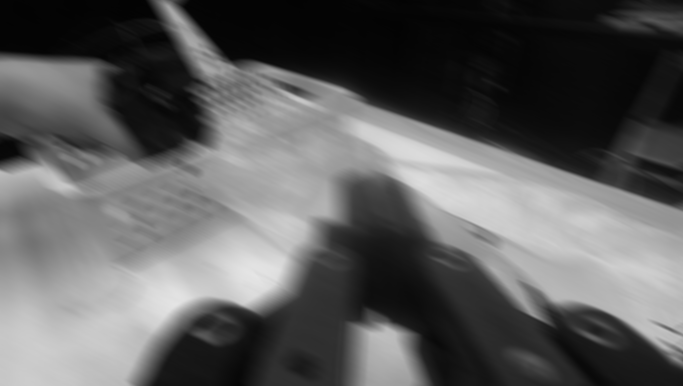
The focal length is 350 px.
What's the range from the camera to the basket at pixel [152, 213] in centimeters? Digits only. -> 28.3
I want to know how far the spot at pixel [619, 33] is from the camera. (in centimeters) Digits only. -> 82.2
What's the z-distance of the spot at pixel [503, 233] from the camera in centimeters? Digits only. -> 30.5
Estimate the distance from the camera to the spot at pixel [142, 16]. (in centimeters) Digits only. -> 88.1
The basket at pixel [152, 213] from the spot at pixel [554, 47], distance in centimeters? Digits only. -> 182.5
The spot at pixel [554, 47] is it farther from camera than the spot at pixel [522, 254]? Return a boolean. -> true
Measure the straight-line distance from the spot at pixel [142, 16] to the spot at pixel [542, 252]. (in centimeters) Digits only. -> 102.2
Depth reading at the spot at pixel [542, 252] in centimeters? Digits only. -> 28.6
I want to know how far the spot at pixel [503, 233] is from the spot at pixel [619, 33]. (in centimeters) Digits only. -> 84.0
